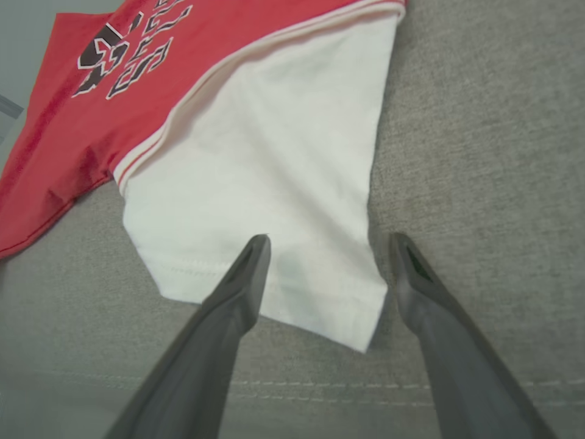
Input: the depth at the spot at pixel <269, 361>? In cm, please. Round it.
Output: 12 centimetres
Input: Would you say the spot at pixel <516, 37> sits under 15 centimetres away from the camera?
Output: yes
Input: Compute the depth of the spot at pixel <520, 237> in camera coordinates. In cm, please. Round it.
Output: 8 centimetres
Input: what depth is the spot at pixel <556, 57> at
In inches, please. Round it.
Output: 3 inches
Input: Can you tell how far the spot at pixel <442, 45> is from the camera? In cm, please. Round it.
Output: 10 centimetres
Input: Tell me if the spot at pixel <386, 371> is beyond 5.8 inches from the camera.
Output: no
